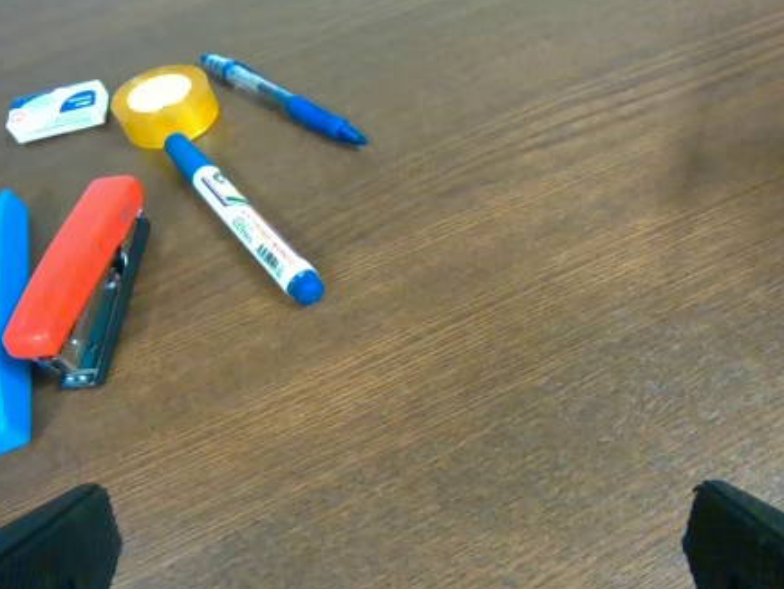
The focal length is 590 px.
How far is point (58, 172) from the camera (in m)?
0.329
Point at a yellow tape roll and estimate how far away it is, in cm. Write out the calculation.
Pixel: (165, 103)
Edge pixels: (122, 125), (210, 87)
Apparent size = √((210 − 122)² + (125 − 87)²) = 96 px
Real size ≈ 5.2 cm
Distance from the camera = focal length × real size ÷ apparent size = 590 × 5.2 ÷ 96 = 32.0 cm
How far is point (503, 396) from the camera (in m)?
0.222
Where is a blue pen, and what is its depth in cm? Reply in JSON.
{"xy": [318, 120], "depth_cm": 31.5}
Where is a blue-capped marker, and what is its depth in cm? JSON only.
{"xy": [293, 273], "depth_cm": 24.9}
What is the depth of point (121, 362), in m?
0.250
